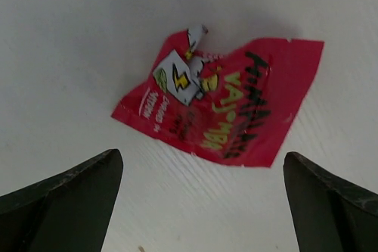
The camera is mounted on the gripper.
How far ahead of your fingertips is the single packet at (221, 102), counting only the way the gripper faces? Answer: 0.017 m
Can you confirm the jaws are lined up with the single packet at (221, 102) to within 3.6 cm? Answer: Yes
